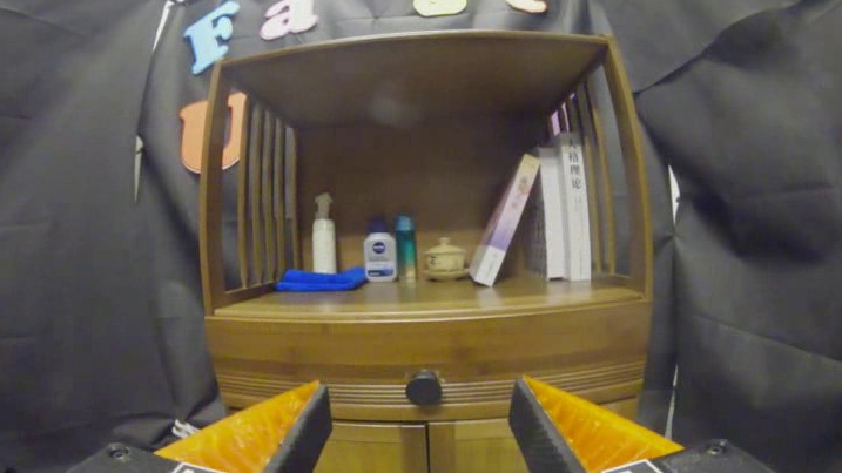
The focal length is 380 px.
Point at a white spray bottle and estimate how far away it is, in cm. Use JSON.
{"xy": [324, 235], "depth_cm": 72.1}
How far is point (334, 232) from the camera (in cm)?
74.0
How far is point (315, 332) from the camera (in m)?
0.406
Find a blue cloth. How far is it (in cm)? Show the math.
Position in the image: (298, 282)
Edges: (278, 281), (365, 278)
Size in pixels = √((365 - 278)² + (281 - 278)²) = 87 px
Actual size ≈ 15.3 cm
Distance = focal length · actual size / size in pixels = 380 · 15.3 / 87 = 66.8 cm
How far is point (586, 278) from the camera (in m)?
0.562
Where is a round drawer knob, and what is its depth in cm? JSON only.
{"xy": [424, 387], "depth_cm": 35.5}
